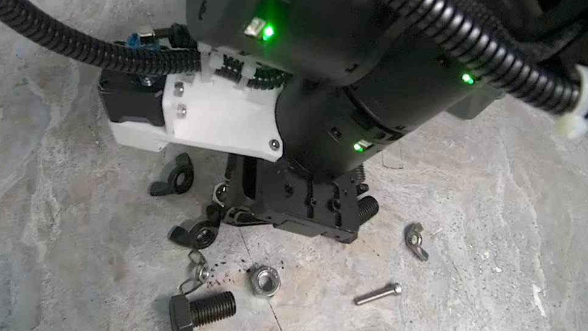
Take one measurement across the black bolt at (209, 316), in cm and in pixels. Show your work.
True span ~ 4.0 cm
Endpoints: (170, 319), (233, 315)
Apparent span = sqrt((233 - 170)**2 + (319 - 315)**2) = 63 px
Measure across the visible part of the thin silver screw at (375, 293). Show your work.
True span ~ 3.6 cm
Endpoints: (353, 299), (401, 287)
Apparent span = sqrt((401 - 353)**2 + (299 - 287)**2) = 49 px
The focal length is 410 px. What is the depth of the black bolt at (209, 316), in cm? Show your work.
Depth = focal length * true span / apparent span = 410 * 4.0 / 63 = 26.0 cm
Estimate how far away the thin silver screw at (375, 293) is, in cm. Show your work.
Depth = focal length * true span / apparent span = 410 * 3.6 / 49 = 30.1 cm
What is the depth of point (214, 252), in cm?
29.3
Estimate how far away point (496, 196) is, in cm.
35.9
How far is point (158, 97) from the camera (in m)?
0.185
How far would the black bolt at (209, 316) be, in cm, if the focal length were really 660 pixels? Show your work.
Depth = focal length * true span / apparent span = 660 * 4.0 / 63 = 41.9 cm
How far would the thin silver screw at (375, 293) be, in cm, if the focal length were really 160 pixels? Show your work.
Depth = focal length * true span / apparent span = 160 * 3.6 / 49 = 11.8 cm
